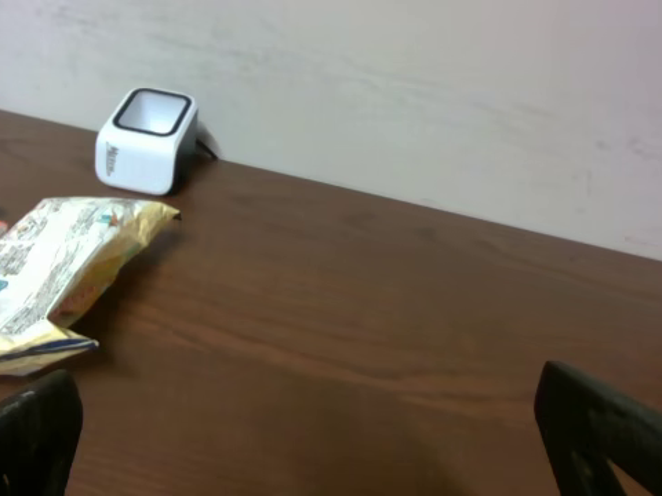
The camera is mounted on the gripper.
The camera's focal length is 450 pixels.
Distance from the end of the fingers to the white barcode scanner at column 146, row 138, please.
0.447 meters
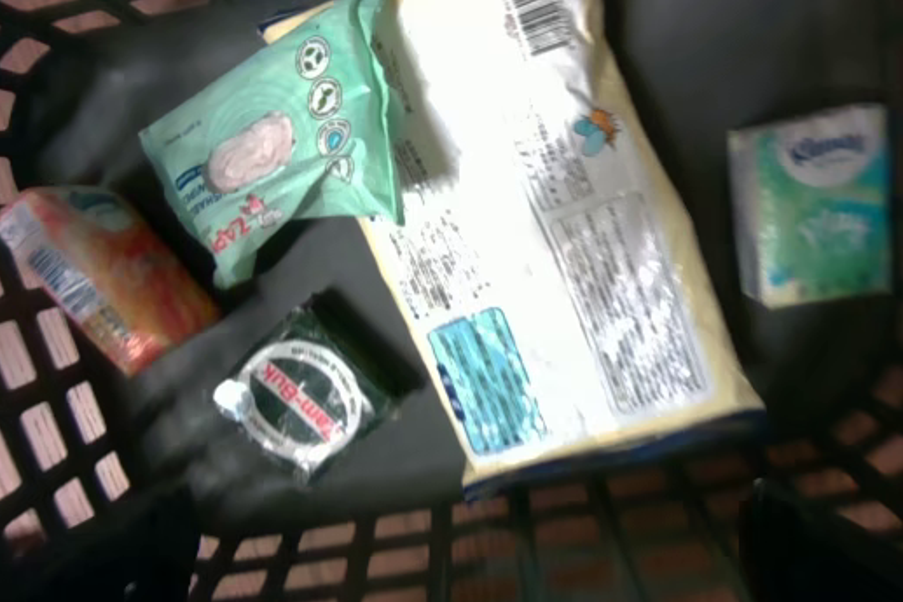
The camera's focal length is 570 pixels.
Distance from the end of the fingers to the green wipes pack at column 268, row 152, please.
0.155 meters
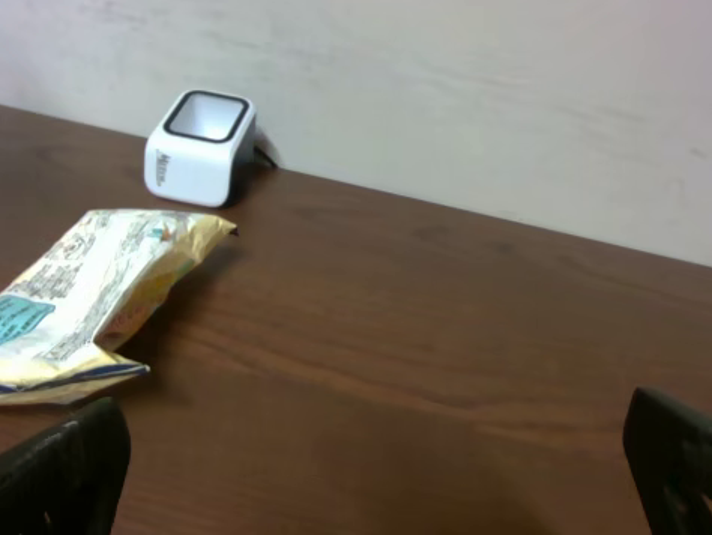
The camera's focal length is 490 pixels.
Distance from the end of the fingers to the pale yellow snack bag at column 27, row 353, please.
0.232 meters
